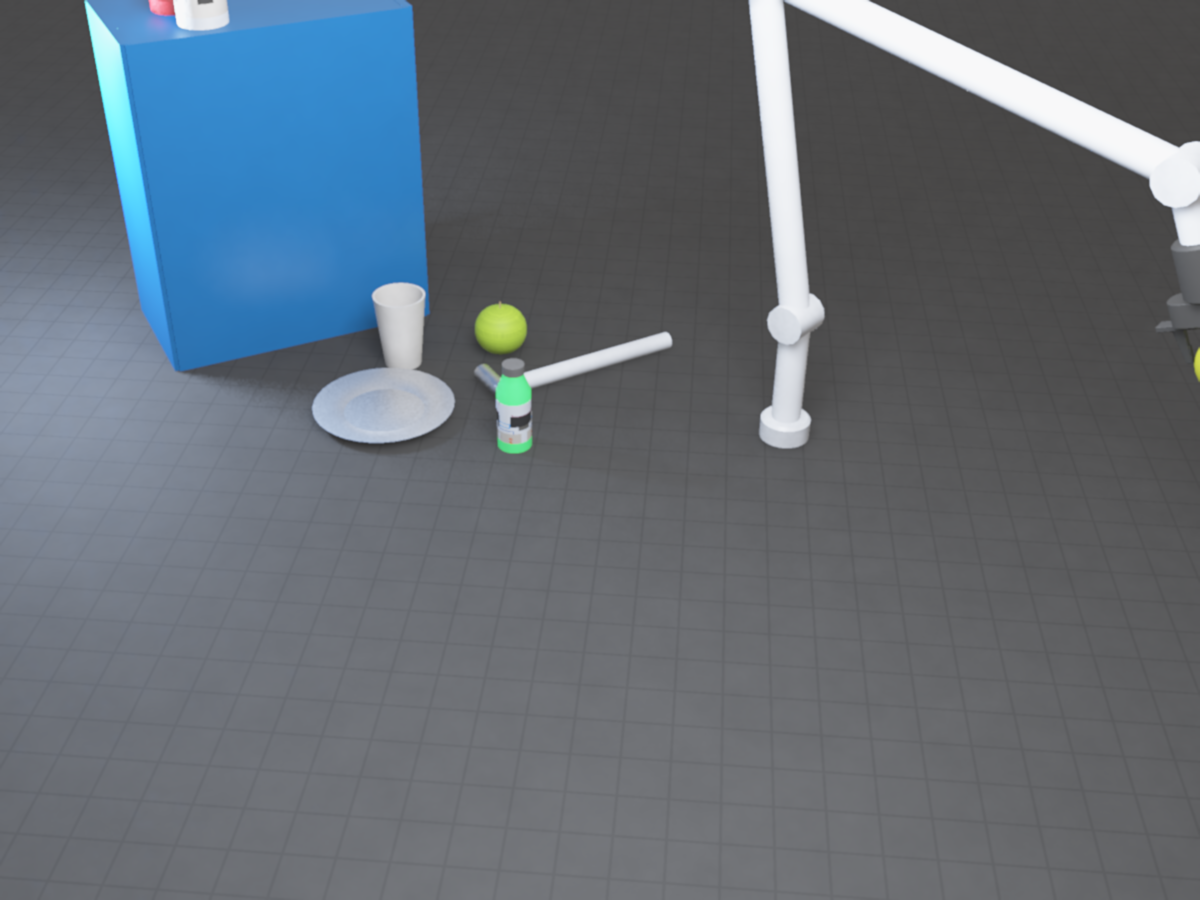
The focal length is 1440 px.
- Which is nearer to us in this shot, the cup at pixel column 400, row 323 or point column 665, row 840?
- Point column 665, row 840
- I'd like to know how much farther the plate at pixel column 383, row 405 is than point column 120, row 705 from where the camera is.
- 0.5 m
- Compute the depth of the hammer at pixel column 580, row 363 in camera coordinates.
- 2.1 m
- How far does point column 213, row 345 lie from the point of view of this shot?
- 2.1 m
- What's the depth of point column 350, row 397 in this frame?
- 2.1 m
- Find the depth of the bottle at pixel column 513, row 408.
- 1.9 m
